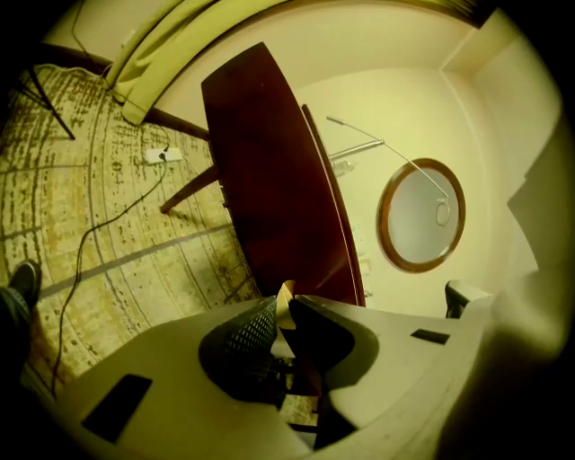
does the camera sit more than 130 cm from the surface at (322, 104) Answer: No.
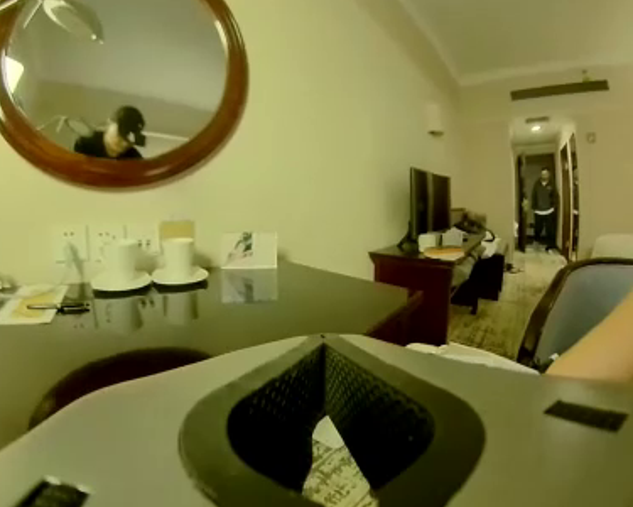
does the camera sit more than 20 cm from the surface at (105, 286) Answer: Yes.
